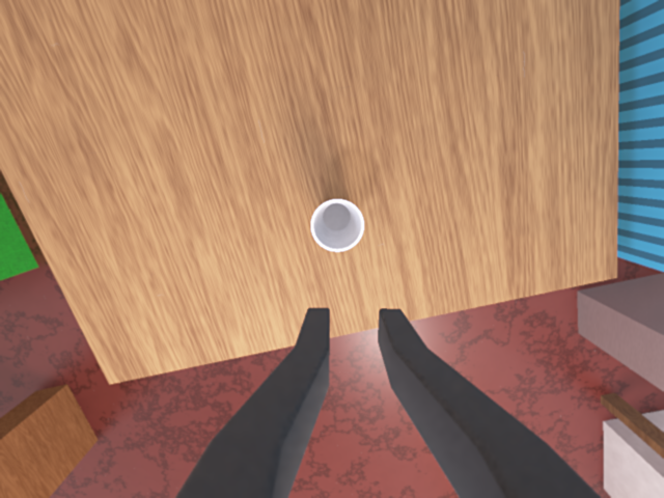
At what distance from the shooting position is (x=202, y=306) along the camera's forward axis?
0.522 meters

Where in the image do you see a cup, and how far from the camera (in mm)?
(337, 225), 481 mm

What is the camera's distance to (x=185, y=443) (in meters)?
1.654

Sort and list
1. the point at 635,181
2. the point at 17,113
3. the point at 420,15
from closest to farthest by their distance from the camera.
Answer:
the point at 420,15
the point at 17,113
the point at 635,181

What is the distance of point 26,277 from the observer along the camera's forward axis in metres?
1.402

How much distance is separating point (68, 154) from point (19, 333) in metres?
1.608

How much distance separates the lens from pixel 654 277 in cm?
137.6

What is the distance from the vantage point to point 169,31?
415mm

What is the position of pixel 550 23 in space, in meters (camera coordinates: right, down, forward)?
(0.293, -0.303, 0.412)

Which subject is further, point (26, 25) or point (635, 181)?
point (635, 181)

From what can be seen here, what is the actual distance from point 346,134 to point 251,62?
0.161m

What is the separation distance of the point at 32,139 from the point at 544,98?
743 millimetres

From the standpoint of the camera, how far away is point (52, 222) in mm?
484

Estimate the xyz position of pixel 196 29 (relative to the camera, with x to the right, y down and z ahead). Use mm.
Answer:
(-183, -296, 414)

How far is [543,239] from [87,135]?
2.338ft

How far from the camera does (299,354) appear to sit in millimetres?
91

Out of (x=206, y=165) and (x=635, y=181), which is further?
(x=635, y=181)

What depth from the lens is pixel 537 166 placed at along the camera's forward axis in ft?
1.514
